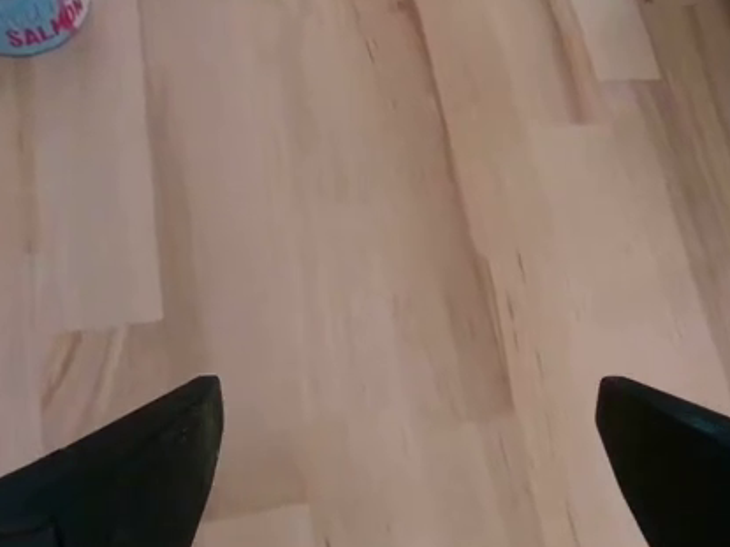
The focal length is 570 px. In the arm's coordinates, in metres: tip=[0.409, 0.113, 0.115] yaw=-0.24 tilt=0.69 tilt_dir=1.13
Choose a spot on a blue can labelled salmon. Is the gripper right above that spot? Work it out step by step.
Blue can labelled salmon: pixel (7, 14)
Spot straight below the gripper: (341, 441)
Error right in the picture ~ -0.142 m
Error up in the picture ~ 0.163 m
Picture right, in the arm's axes = (cos(yaw), sin(yaw)) = (cos(-0.24), sin(-0.24)) = (0.971, -0.238)
Picture up, in the arm's axes = (-sin(yaw), cos(yaw)) = (0.238, 0.971)
Move = error right * picture right + error up * picture up = -0.142 * (0.971, -0.238) + 0.163 * (0.238, 0.971) = (-0.099, 0.192) m
Goal = tip + move = (0.409, 0.113) + (-0.099, 0.192) = (0.310, 0.305) m
Distance to move = sqrt((-0.099)**2 + 0.192**2) = 0.216 m
Lined up (within 0.02 m)? 0.216 >= 0.02, so no
